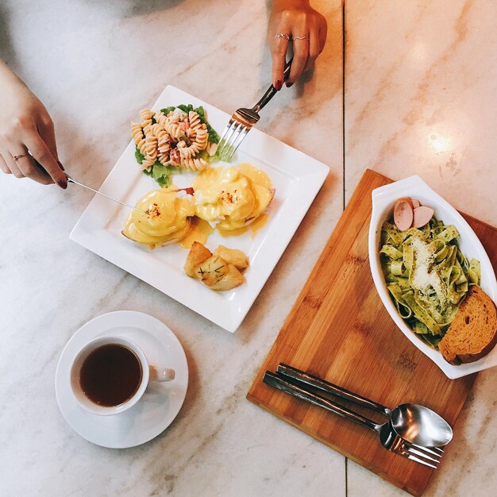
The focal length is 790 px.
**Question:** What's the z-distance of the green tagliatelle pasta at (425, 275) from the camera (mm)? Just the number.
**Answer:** 777

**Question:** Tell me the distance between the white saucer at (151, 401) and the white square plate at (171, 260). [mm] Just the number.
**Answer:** 153

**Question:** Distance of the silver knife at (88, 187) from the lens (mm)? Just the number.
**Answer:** 865

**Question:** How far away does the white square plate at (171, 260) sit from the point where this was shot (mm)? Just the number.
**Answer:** 866

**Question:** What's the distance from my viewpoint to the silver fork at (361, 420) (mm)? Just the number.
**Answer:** 809

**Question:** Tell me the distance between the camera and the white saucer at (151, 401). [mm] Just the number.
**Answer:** 835

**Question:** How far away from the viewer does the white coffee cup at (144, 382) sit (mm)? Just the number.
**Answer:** 789

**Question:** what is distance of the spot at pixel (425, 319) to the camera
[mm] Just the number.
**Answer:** 780

